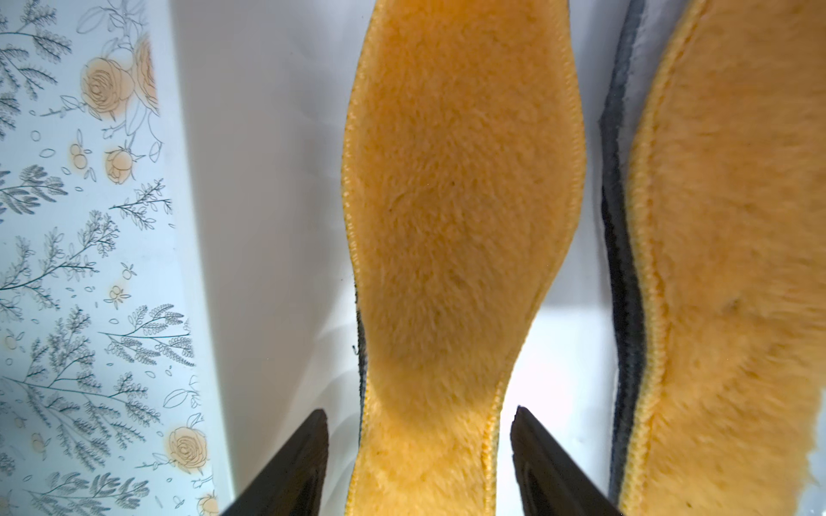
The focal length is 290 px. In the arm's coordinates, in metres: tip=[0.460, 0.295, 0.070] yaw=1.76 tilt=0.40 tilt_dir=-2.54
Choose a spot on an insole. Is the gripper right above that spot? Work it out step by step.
Insole: at (461, 201)
Going straight down, the gripper lands at: (420, 416)
Error right in the image ≈ 0.012 m
Error up in the image ≈ 0.069 m
Image right, in the arm's axes = (cos(yaw), sin(yaw)) = (cos(1.76), sin(1.76)) = (-0.188, 0.982)
Image up, in the arm's axes = (-sin(yaw), cos(yaw)) = (-0.982, -0.188)
Move = error right * image right + error up * image up = 0.012 * (-0.188, 0.982) + 0.069 * (-0.982, -0.188) = (-0.070, -0.001) m
Goal = tip + move = (0.460, 0.295) + (-0.070, -0.001) = (0.390, 0.294) m
Distance to move = sqrt((-0.070)^2 + (-0.001)^2) = 0.070 m
Lined up (within 0.02 m)? 0.070 >= 0.02, so no
